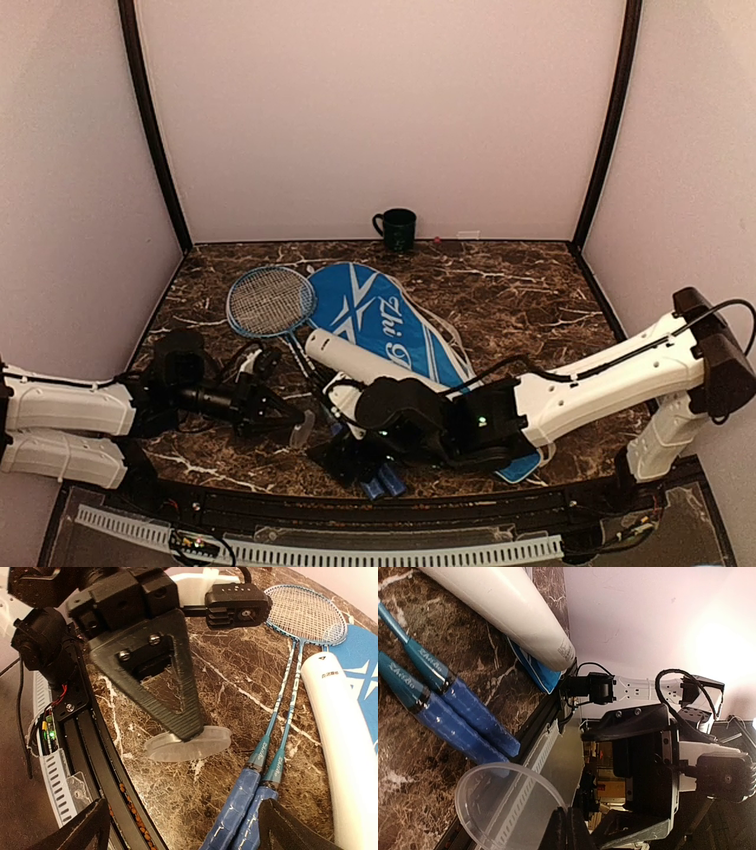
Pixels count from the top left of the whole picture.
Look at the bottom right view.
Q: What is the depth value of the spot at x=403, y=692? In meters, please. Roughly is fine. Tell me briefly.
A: The camera is separated from the spot at x=403, y=692 by 0.11 m.
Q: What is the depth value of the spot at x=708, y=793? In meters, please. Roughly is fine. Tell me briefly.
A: The camera is separated from the spot at x=708, y=793 by 0.13 m.
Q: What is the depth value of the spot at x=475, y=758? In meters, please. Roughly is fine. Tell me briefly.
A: The camera is separated from the spot at x=475, y=758 by 0.19 m.
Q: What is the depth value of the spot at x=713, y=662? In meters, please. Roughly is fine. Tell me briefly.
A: The camera is separated from the spot at x=713, y=662 by 0.65 m.
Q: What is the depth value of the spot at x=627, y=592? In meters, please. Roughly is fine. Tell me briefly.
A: The camera is separated from the spot at x=627, y=592 by 0.63 m.
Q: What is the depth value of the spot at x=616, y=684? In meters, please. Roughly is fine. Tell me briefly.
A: The camera is separated from the spot at x=616, y=684 by 0.54 m.
